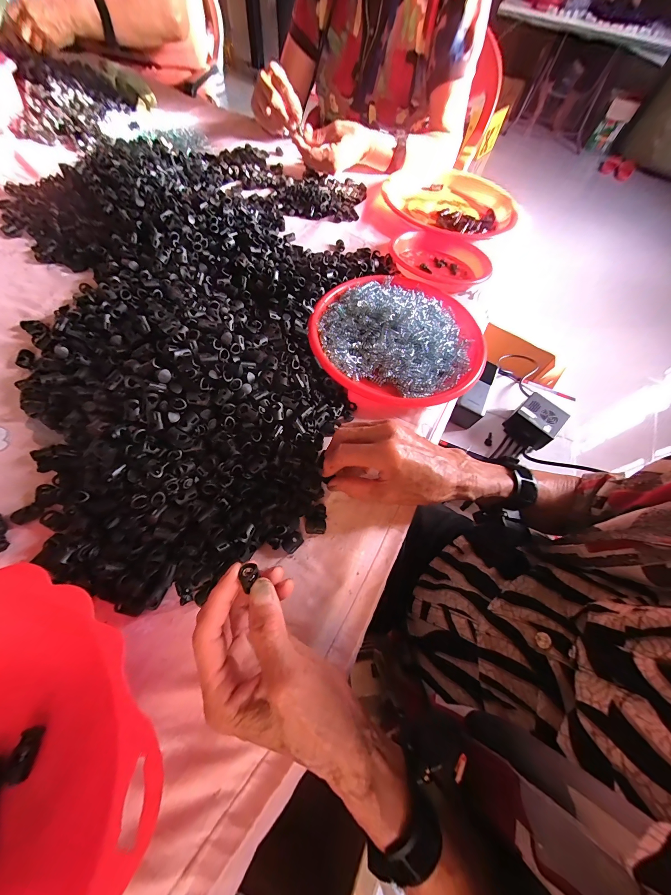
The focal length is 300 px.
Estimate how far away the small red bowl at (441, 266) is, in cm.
49.0
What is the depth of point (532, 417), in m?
0.51
